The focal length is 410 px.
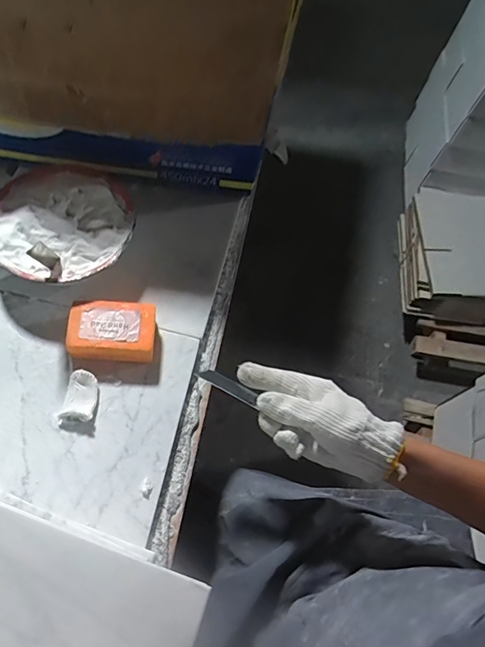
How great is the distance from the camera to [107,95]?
1.680 feet

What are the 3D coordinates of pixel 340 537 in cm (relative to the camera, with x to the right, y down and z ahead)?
(10.7, 24.0, 43.7)

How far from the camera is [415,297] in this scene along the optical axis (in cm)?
141.3

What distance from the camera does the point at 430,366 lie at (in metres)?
1.48

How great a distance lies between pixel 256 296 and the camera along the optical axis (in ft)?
4.88

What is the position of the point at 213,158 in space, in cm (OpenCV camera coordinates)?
(-4.6, -18.1, 57.1)

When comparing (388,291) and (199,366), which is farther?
(388,291)

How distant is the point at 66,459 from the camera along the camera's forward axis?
376 mm

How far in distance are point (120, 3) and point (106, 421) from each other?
1.254 feet

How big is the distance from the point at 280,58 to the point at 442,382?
1258mm

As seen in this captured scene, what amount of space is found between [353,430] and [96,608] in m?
0.26

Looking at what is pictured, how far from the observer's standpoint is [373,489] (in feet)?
1.83

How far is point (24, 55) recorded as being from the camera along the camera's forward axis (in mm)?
479

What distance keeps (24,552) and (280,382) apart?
276 millimetres

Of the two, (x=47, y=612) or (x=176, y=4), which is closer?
(x=47, y=612)

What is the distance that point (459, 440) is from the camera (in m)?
1.08

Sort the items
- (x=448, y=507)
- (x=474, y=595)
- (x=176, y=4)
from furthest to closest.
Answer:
(x=176, y=4) > (x=448, y=507) > (x=474, y=595)

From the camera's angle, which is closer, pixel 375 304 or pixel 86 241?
pixel 86 241

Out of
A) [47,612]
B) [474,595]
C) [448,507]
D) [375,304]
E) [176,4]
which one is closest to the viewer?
[47,612]

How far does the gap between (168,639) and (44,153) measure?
1.918 feet

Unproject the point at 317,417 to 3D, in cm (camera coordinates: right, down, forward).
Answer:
(6.4, 9.2, 38.3)

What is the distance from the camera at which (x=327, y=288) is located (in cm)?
155.7

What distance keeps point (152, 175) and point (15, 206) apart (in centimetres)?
18.0
